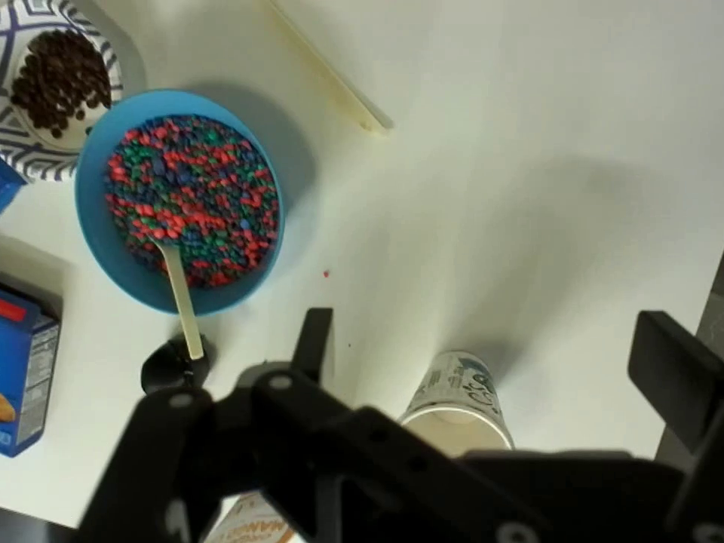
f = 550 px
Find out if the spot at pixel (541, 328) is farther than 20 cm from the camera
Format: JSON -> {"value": true}
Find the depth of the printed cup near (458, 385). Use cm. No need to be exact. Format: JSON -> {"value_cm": 39}
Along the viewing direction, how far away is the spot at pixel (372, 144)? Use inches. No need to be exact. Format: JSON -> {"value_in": 18}
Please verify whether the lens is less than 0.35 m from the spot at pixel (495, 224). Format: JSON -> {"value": false}
